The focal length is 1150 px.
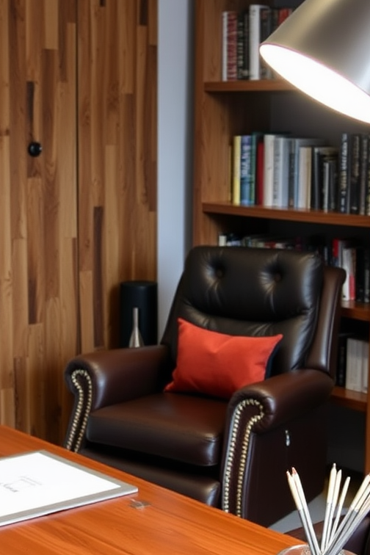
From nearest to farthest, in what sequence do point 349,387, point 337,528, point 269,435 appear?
point 337,528
point 269,435
point 349,387

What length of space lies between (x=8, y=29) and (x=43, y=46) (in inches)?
6.6

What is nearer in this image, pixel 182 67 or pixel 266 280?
pixel 266 280

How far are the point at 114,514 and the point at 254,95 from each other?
326 centimetres

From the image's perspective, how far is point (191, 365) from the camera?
3958 mm

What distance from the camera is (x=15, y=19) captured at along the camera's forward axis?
4.35 meters

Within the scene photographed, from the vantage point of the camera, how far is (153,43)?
4.82 m

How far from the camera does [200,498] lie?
3.48 m

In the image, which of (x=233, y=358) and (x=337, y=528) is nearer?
(x=337, y=528)

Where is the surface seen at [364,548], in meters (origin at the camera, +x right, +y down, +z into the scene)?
(0.33, 0.49, 2.09)

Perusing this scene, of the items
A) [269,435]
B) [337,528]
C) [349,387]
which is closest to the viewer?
[337,528]

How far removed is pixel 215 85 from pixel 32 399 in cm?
147

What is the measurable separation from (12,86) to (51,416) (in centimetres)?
132

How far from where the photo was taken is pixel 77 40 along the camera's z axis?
4558 millimetres

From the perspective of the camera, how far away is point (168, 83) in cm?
491

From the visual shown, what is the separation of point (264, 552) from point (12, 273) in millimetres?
2777

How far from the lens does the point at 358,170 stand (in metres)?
4.27

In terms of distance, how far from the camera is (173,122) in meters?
4.94

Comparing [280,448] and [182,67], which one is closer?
[280,448]

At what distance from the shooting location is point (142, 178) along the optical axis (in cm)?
484

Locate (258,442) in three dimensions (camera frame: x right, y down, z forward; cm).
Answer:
(22, 50, 350)

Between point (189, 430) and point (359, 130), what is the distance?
1.65 meters

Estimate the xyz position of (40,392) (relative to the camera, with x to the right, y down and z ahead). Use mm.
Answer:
(-580, 460, 4581)
